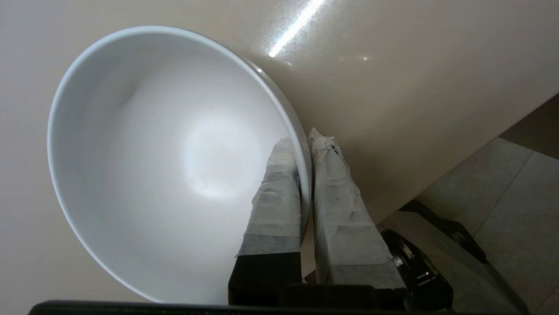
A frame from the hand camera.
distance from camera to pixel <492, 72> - 14.6 cm
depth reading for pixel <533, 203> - 99.0 cm
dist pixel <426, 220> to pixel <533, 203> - 48.6 cm
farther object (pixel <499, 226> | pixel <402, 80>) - pixel <499, 226>
